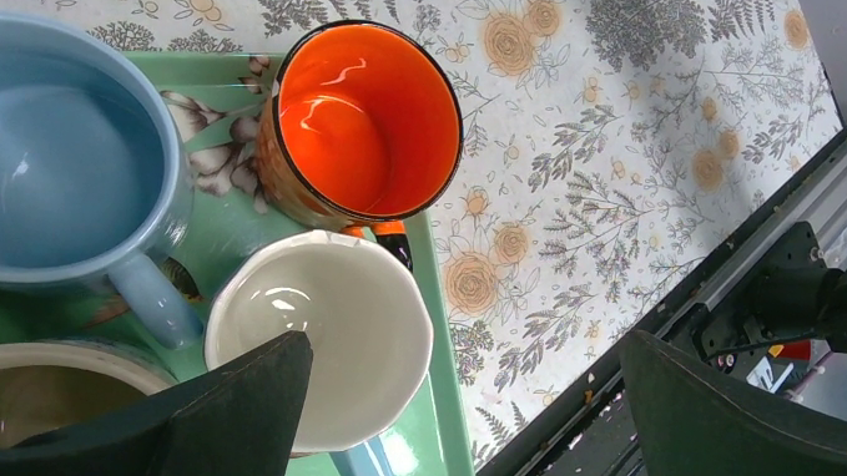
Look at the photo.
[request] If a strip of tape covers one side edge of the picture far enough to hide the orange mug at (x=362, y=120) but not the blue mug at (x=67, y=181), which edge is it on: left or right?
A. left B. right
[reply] B
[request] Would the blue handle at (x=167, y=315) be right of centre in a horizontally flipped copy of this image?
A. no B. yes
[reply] B
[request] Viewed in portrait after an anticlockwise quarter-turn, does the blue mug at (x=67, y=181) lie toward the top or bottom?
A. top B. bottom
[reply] B
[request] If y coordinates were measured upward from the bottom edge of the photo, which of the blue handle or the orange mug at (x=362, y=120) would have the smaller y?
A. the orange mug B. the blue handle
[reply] B
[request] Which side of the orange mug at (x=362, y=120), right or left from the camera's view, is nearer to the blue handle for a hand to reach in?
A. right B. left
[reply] B
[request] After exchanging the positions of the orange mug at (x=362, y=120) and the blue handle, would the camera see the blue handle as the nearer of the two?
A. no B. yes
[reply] A
